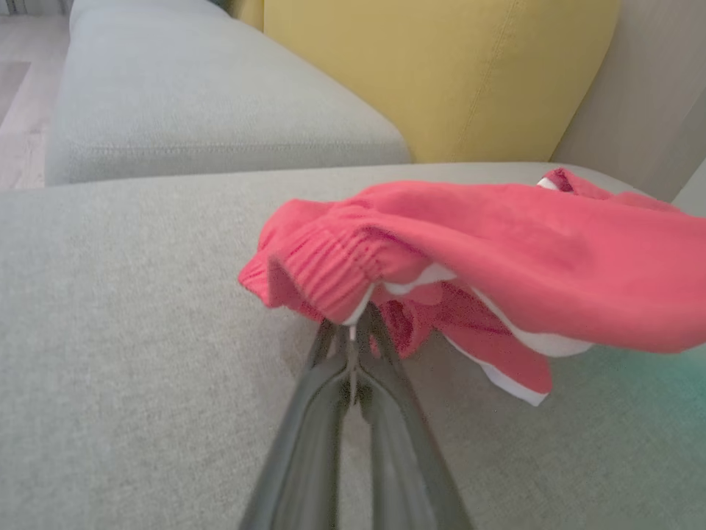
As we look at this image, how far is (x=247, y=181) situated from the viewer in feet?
1.140

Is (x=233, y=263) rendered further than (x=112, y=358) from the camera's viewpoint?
Yes

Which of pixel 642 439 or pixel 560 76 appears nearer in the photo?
pixel 642 439

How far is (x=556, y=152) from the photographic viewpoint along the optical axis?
2.595ft

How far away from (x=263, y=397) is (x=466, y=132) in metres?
0.608

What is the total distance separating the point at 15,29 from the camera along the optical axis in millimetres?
2063

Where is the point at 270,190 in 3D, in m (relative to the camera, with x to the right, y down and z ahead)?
(-0.076, -0.069, 0.335)

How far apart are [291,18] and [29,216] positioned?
1138mm

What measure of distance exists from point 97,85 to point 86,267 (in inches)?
18.75

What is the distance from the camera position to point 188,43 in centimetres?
77.2

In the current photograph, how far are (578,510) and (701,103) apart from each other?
76.7cm

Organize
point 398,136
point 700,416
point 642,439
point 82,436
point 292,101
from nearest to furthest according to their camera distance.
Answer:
point 82,436, point 642,439, point 700,416, point 292,101, point 398,136

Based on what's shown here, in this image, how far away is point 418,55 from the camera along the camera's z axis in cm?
67.4

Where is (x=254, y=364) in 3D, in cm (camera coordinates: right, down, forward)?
(-5.0, 5.0, 18.1)

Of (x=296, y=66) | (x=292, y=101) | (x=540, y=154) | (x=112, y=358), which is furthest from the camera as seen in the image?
(x=296, y=66)

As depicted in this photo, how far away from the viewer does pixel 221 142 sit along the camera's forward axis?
0.498m

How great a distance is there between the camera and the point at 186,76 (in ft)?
1.940

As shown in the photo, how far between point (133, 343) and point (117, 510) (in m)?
0.077

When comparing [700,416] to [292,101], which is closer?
[700,416]

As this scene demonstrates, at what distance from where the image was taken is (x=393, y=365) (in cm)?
7.9

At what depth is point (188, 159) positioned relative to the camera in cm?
47.6

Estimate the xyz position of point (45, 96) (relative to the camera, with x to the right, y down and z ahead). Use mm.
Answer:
(-1178, -646, 1343)

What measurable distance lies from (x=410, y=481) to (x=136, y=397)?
0.490ft
